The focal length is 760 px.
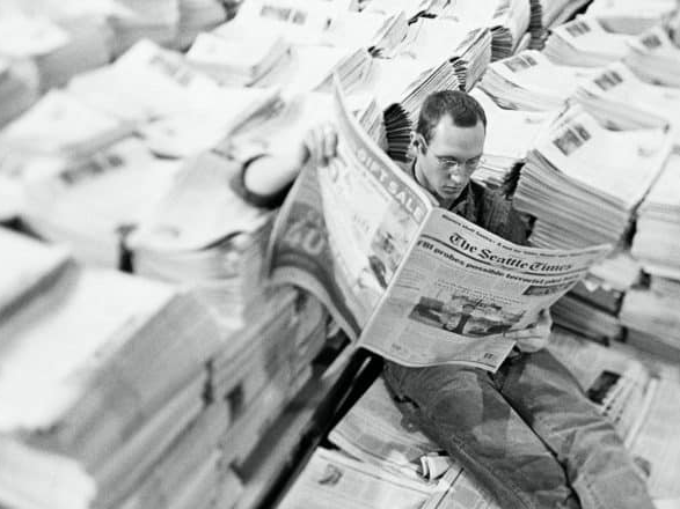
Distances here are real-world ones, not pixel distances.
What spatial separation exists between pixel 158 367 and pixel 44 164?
380 mm

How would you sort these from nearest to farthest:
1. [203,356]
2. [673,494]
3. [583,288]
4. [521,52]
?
[203,356] < [673,494] < [583,288] < [521,52]

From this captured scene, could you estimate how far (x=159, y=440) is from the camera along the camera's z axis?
1.08 metres

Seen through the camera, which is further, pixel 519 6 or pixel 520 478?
pixel 519 6

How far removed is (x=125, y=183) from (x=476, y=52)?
136 cm

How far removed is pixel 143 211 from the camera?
1.20 m

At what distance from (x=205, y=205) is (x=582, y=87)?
4.52ft

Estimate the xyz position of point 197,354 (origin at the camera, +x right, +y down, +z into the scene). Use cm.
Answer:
(-21, 15, 111)

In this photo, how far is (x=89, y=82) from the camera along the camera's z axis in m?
1.38

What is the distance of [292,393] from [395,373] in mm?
328

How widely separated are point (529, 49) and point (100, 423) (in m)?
2.23

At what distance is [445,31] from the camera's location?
2261mm

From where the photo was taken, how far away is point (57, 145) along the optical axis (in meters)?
1.18

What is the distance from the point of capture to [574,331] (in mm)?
2166

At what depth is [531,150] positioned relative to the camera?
76.2 inches

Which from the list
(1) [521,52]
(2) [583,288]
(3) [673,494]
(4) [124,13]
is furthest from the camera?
(1) [521,52]

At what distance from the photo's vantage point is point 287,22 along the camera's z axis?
1918mm

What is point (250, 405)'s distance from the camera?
52.2 inches

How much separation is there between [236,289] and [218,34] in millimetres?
832

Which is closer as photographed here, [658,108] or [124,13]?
[124,13]

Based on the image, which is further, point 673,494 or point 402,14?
point 402,14

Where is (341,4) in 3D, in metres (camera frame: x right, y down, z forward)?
(0.00, -0.69, 2.08)

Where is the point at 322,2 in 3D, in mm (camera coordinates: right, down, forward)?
(-47, -680, 2043)
